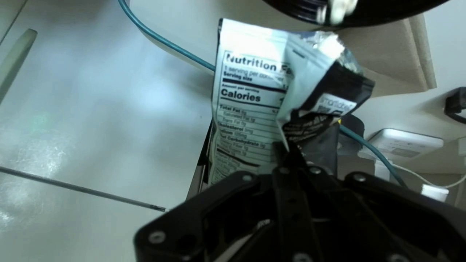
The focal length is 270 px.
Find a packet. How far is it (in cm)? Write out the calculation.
Location: (285, 92)
Opposite edges: (212, 101), (344, 114)
Size in pixels = sqrt((344 - 212)**2 + (114 - 101)**2) = 133 px
Actual size ~ 7.5 cm
Depth = focal length * actual size / size in pixels = 270 * 7.5 / 133 = 15.2 cm
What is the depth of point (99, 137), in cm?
92.0
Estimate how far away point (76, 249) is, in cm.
86.9
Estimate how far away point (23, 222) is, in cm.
82.0
